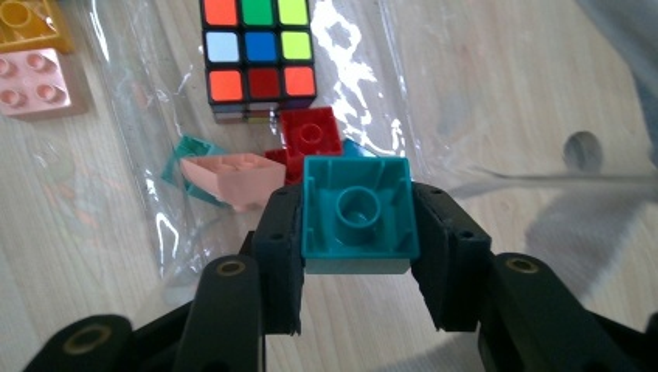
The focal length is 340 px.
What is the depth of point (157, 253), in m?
0.21
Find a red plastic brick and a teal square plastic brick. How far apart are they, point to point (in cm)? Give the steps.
Red plastic brick: pixel (311, 135), depth ≈ 20.0 cm
Teal square plastic brick: pixel (357, 211), depth ≈ 10.2 cm
Difference across the image ≈ 4.2 cm
Depth difference = 20.0 - 10.2 = 9.8 cm
Straight-line distance = sqrt(difference across the image^2 + depth difference^2) = sqrt(4.2^2 + 9.8^2) = 10.7 cm
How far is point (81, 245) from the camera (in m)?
0.20
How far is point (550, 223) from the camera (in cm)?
29.6
